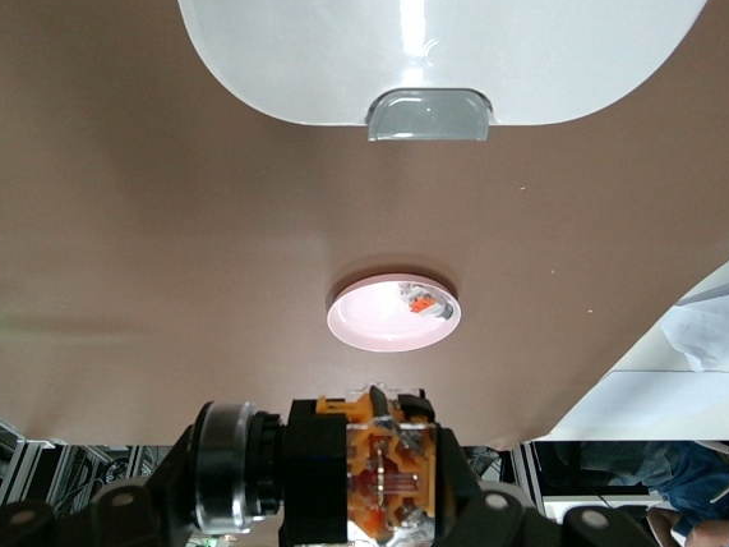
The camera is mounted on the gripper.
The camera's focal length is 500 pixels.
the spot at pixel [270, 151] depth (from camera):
47.1 centimeters.
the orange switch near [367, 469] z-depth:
12.9 centimeters.
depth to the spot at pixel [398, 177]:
50.4 centimeters.
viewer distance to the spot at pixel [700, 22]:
38.6 centimeters.
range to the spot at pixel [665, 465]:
203.4 centimeters.
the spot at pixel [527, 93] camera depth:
25.5 centimeters.
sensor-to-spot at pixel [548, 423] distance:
110.2 centimeters.
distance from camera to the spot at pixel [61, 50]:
38.3 centimeters.
